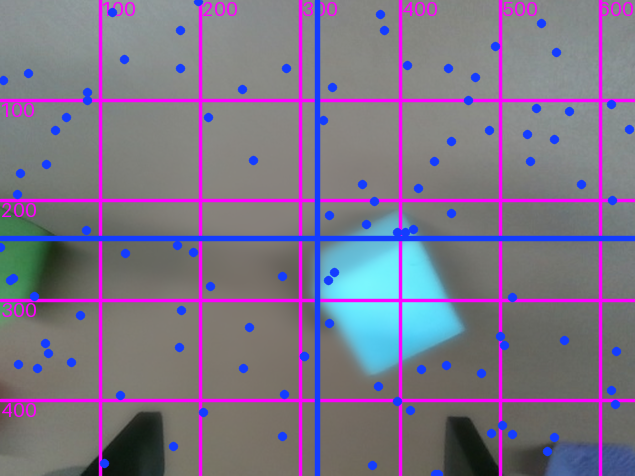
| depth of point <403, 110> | 28.2 cm |
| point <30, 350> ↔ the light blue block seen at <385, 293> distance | 25.6 cm |
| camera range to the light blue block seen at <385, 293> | 25.0 cm |
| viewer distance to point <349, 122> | 28.5 cm |
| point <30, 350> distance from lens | 33.6 cm |
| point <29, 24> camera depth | 27.5 cm |
